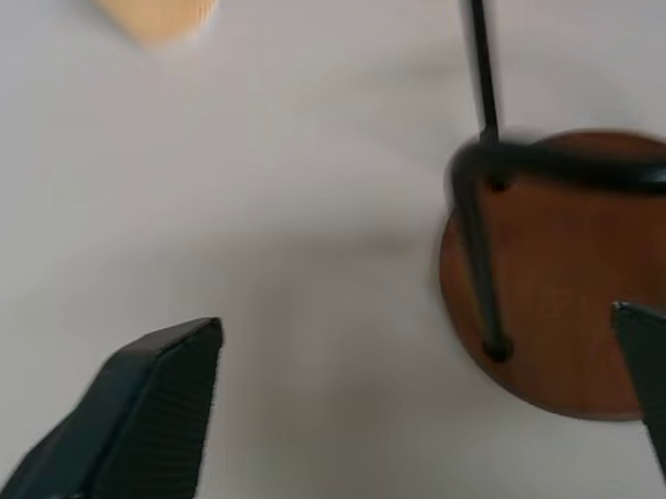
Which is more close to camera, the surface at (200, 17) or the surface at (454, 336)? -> The surface at (454, 336).
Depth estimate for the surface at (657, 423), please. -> 0.089 m.
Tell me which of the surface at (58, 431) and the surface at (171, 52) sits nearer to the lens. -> The surface at (58, 431).
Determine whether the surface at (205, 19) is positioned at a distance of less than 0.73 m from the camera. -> Yes.
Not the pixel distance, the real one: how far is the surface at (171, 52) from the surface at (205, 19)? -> 0.025 m.
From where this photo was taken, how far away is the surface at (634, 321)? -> 0.096 m.
